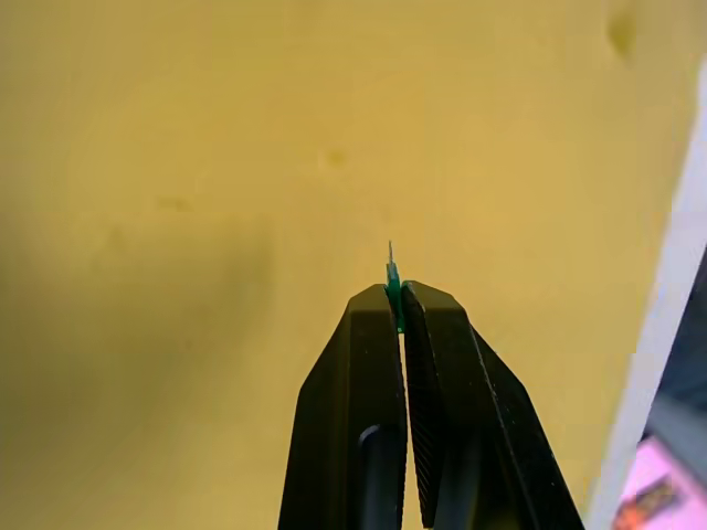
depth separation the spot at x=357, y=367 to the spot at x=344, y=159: 73 millimetres
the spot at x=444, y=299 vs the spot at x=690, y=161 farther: the spot at x=690, y=161
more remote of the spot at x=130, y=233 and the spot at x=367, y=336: the spot at x=130, y=233
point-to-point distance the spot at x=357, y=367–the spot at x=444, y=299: 25 millimetres
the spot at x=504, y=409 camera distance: 62 millimetres
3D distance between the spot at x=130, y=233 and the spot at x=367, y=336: 80 millimetres
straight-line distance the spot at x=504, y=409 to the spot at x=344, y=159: 96 millimetres
